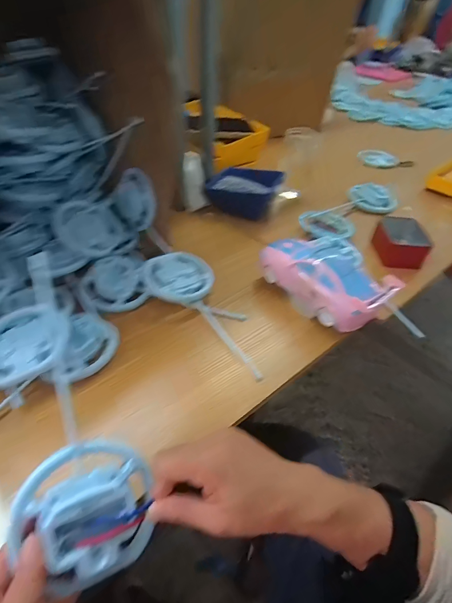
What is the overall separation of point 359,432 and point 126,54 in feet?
3.907

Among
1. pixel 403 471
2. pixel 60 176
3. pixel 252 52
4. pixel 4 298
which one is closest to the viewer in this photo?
pixel 4 298

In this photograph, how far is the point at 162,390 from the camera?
44.7cm

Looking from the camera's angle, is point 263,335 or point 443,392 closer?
point 263,335

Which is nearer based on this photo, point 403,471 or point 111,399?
point 111,399

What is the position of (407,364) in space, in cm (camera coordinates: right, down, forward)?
(68.4, 23.7, 130.1)

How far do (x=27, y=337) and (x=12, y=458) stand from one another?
0.134 metres

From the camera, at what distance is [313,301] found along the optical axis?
1.577 feet

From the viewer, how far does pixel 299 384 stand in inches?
49.70

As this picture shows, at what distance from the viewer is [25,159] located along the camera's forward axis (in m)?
0.521

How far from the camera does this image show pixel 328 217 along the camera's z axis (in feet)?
2.251

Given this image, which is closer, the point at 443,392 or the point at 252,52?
the point at 252,52

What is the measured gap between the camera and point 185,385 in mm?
454

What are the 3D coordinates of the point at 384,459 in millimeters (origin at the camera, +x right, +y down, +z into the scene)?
(508, 504, 1101)

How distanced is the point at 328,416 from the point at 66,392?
1.016m

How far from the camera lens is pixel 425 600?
0.256 metres

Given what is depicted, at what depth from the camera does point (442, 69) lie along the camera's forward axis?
1.618m

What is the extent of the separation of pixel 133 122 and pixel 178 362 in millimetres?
376

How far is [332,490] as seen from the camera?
0.261m

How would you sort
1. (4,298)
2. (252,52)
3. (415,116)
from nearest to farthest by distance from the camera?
(4,298)
(252,52)
(415,116)

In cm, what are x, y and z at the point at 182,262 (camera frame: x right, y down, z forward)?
(-6.9, -6.2, 54.8)

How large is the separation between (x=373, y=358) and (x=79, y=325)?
1254 millimetres

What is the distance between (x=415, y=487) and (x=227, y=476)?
1083 mm
